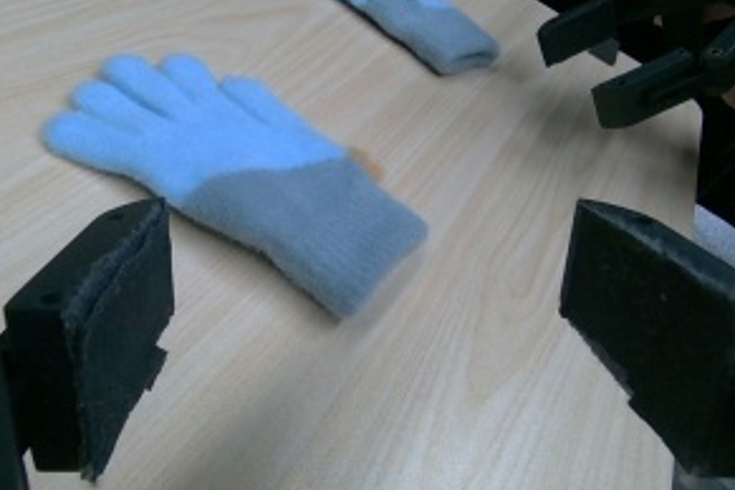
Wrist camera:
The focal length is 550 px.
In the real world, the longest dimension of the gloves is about 130 millimetres.
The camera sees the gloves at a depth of 184 millimetres.
